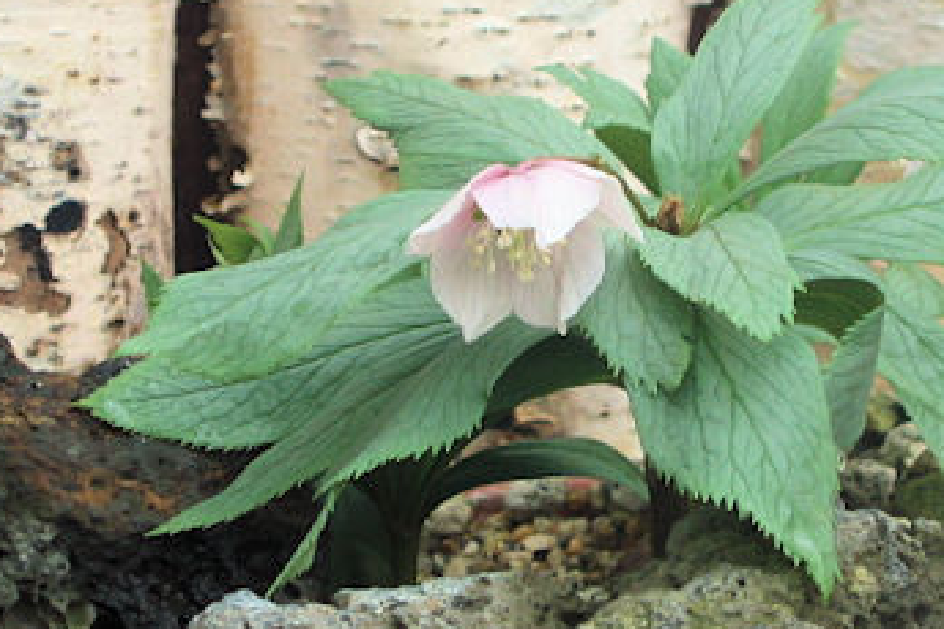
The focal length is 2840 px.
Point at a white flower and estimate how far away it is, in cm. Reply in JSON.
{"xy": [523, 244], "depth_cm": 80.3}
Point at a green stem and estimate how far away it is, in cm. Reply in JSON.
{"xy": [663, 510], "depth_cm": 90.4}
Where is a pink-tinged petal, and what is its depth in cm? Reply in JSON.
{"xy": [540, 198], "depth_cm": 77.6}
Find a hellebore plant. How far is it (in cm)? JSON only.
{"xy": [638, 283], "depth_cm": 83.4}
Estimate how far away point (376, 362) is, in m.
0.884
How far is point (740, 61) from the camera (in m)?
0.895
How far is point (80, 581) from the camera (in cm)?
84.9
